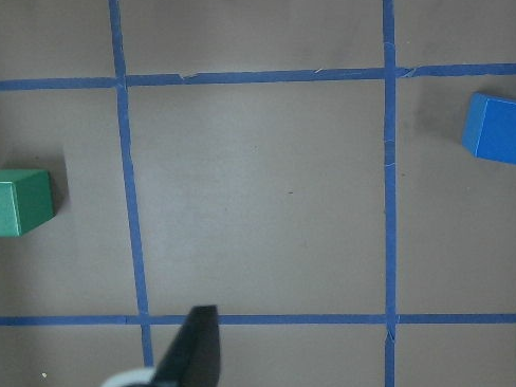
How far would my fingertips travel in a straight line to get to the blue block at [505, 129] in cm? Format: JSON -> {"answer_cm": 27.4}
